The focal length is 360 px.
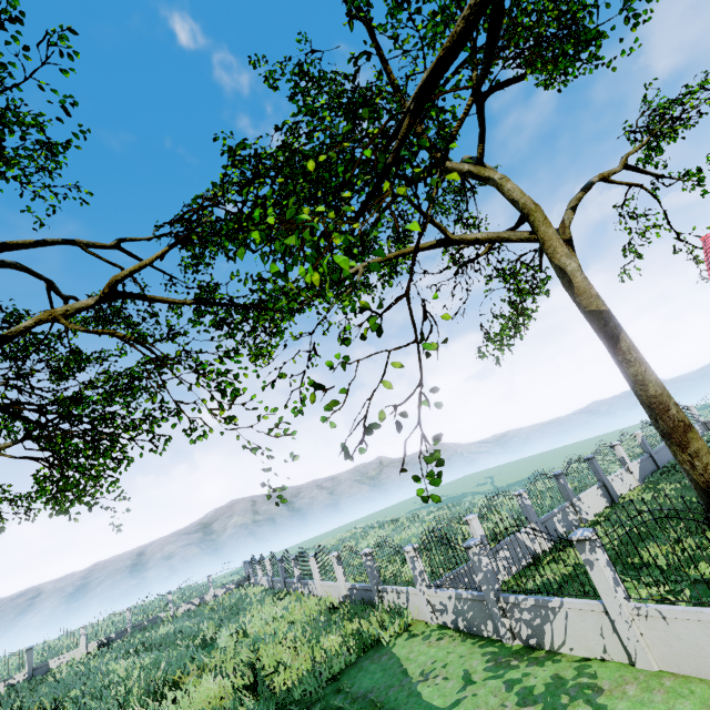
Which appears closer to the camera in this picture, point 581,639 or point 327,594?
point 581,639

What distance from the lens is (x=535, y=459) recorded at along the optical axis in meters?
63.7

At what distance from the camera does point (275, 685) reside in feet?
36.3

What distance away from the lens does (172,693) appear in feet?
40.4

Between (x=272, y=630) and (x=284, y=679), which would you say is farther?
(x=272, y=630)

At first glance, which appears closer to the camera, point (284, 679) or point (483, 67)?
point (483, 67)

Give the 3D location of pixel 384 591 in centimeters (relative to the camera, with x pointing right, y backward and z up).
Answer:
(114, -1380, -921)

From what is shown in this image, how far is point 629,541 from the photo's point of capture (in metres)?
12.5

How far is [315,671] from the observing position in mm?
10531

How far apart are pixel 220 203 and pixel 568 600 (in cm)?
1346

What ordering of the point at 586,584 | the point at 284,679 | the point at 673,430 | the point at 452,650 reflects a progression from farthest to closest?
1. the point at 673,430
2. the point at 284,679
3. the point at 586,584
4. the point at 452,650

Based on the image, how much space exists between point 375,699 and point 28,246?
731 inches

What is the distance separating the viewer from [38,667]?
25438 millimetres

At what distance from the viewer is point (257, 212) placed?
484 centimetres

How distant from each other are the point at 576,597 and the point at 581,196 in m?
16.6

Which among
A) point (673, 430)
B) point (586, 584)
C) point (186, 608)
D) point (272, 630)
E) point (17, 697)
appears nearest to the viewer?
point (586, 584)

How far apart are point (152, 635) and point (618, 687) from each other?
30768 millimetres

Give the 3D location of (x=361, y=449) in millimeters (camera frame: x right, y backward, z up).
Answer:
(83, -4848, -1295)

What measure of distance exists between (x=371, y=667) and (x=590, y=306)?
14339 mm

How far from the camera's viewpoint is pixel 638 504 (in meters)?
16.5

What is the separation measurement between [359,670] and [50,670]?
29.0 meters

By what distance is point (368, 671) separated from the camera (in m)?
9.85

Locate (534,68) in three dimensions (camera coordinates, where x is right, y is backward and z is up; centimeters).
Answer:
(744, -1474, 1191)
